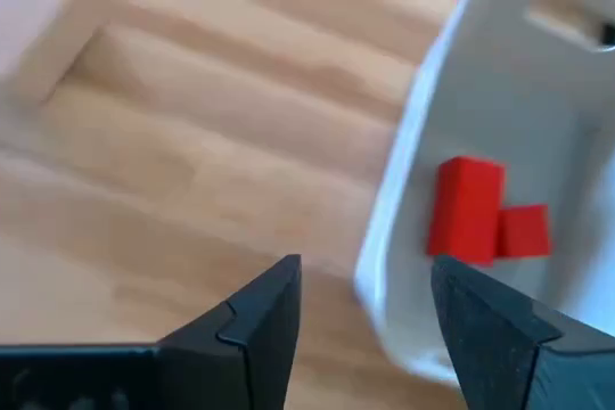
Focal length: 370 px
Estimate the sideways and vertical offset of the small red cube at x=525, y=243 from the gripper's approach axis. right: 101 millimeters / down: 42 millimeters
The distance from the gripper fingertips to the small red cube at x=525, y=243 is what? 150 millimeters
